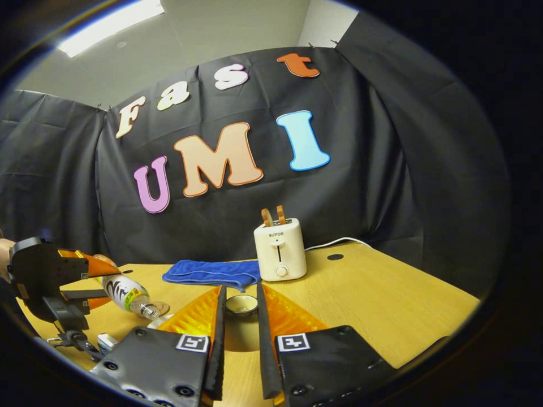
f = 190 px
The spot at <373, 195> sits 62.0 centimeters from the camera.
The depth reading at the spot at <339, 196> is 66.3 centimeters.
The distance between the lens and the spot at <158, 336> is 4.9 centimeters.
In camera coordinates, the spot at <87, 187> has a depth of 78.8 centimeters.
